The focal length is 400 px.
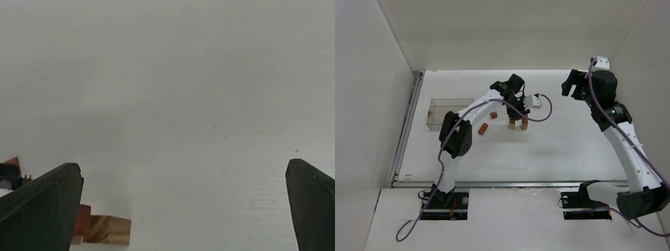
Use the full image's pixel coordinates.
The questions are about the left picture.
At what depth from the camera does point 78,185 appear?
0.153 meters

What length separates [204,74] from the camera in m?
0.514

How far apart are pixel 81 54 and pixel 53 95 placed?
71 mm

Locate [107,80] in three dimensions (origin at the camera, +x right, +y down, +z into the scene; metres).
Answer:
(-0.081, -0.062, 0.555)

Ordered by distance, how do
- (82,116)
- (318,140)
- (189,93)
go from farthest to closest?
1. (82,116)
2. (189,93)
3. (318,140)

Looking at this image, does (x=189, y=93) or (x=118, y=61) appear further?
(x=118, y=61)

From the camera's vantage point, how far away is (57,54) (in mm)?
594

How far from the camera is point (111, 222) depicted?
43.3cm

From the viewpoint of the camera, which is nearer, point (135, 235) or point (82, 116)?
point (135, 235)

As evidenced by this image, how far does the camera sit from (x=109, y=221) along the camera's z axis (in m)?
0.428

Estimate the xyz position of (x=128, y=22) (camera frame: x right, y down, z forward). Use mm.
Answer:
(-56, -147, 575)

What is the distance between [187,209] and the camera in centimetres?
46.7

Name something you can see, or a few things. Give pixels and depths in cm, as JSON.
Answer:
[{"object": "tan block", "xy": [106, 229], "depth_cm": 42.4}]

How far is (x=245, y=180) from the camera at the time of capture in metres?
0.458

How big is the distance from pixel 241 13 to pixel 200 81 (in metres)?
0.109

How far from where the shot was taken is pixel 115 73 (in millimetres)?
555

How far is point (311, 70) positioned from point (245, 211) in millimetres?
188

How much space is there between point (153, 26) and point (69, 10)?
14.4cm
